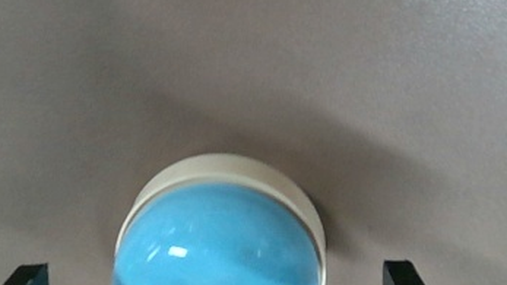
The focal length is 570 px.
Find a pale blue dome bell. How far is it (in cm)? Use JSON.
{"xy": [218, 265], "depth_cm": 14.2}
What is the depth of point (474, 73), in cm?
16.0
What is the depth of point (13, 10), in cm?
16.7
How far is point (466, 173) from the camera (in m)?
0.167
